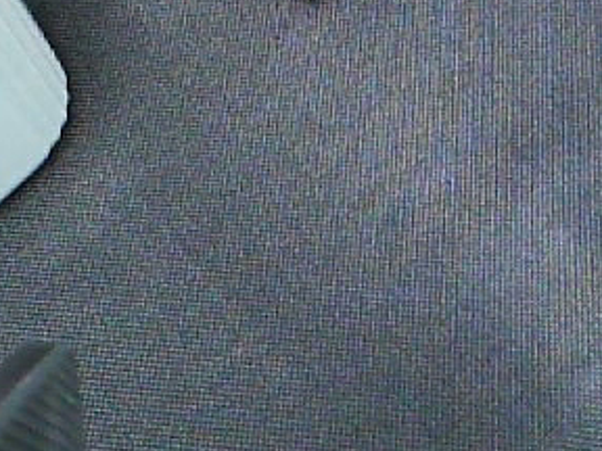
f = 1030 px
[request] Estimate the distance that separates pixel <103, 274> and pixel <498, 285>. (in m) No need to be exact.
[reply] 0.14
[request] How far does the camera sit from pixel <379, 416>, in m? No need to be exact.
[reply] 0.34
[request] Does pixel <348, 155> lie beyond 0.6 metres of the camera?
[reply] No
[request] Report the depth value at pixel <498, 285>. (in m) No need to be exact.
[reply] 0.35
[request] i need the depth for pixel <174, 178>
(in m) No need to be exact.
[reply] 0.39
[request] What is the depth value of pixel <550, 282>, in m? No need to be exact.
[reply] 0.35
